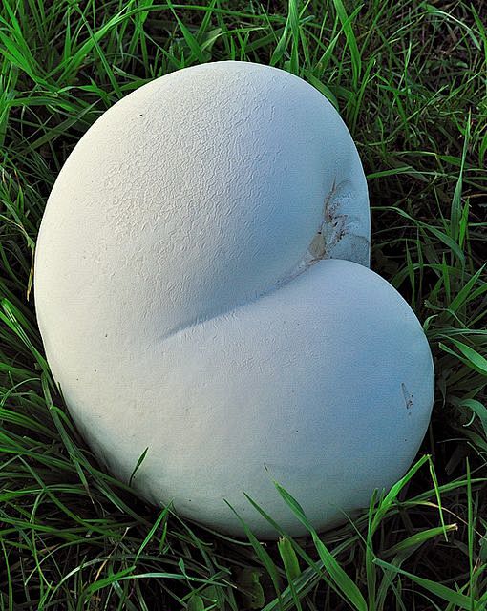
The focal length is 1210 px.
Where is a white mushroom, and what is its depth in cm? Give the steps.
Position in the image: (229, 302)
Opposite edges: (153, 84), (317, 527)
Size in pixels = sqrt((317 - 153)**2 + (527 - 84)**2) = 472 px
Real size ~ 33.0 cm
Distance from the camera = focal length * real size / size in pixels = 1210 * 33.0 / 472 = 84.6 cm
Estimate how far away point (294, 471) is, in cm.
83.2
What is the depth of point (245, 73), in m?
0.908
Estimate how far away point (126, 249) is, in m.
0.834
